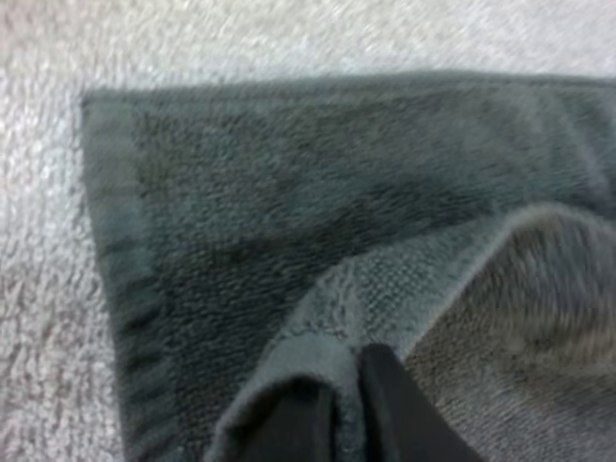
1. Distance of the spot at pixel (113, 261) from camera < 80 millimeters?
no
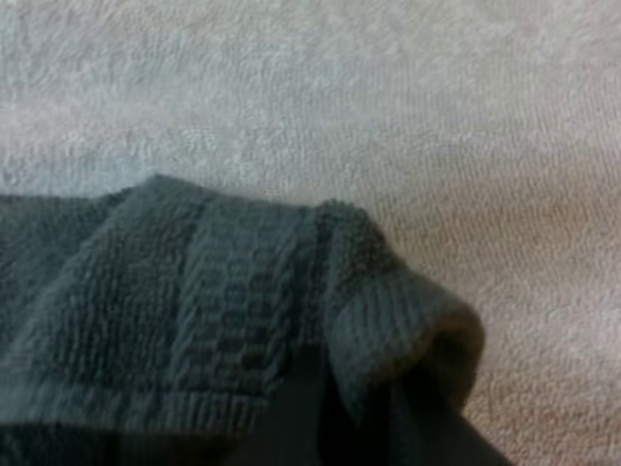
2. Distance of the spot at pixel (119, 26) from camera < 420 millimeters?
yes
